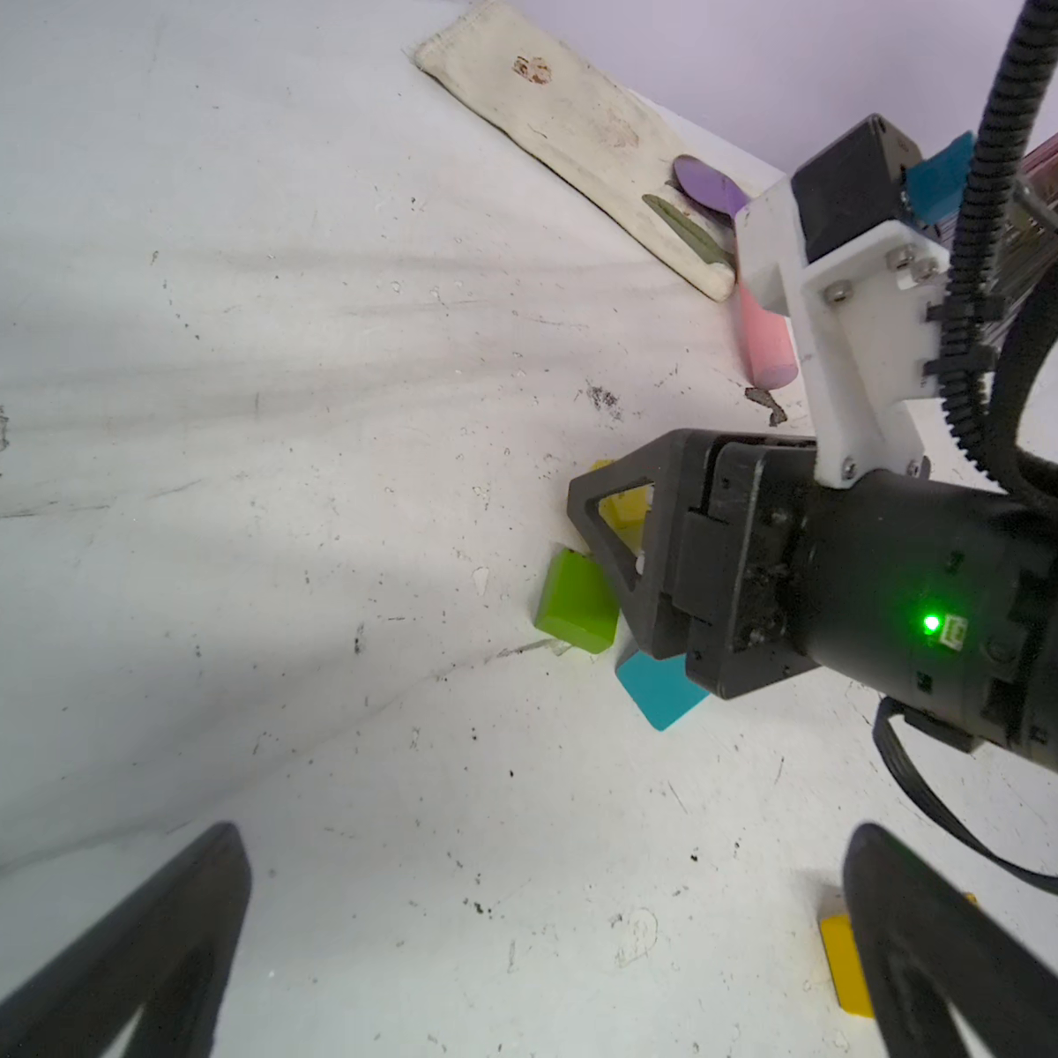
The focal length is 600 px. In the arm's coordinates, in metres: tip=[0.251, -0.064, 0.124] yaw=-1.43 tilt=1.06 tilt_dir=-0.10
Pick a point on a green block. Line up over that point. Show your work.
Green block: at (577, 607)
Where the gripper would land: (401, 886)
Offset right in the image ≈ 0.054 m
Offset up in the image ≈ 0.087 m
Image right, in the arm's axes = (cos(yaw), sin(yaw)) = (cos(-1.43), sin(-1.43)) = (0.140, -0.990)
Image up, in the arm's axes = (-sin(yaw), cos(yaw)) = (0.990, 0.140)
Move = offset right · image right + offset up · image up = 0.054 · (0.140, -0.990) + 0.087 · (0.990, 0.140) = (0.094, -0.041) m
New position = tip + move = (0.251, -0.064) + (0.094, -0.041) = (0.345, -0.105) m
Distance to move = √(0.094² + (-0.041)²) = 0.103 m
Lined up to begin with (within 0.02 m)? 0.103 ≥ 0.02, so no
